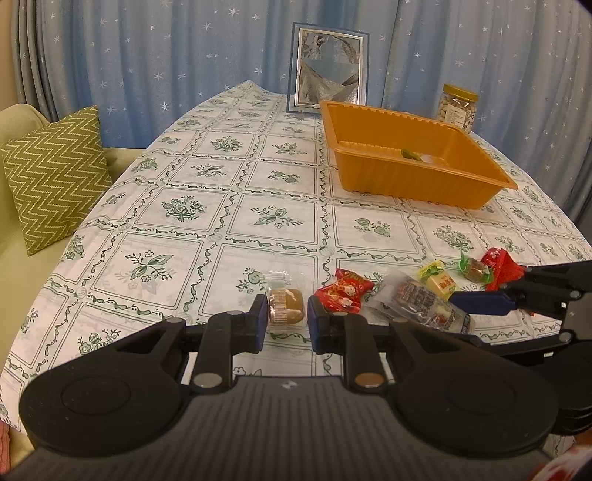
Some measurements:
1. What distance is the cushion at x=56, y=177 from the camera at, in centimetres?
59.3 cm
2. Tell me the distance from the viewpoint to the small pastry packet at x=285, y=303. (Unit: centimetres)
15.5 cm
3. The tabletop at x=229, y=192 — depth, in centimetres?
30.8 cm
